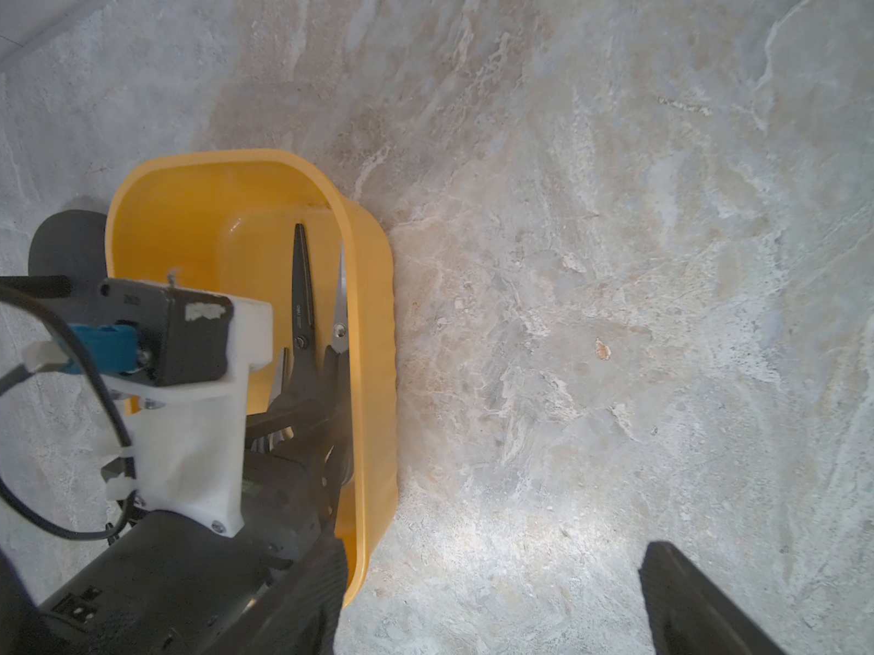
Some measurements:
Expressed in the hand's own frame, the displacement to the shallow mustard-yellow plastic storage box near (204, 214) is 7.8 inches left, 2.0 inches up and 7.8 inches forward.
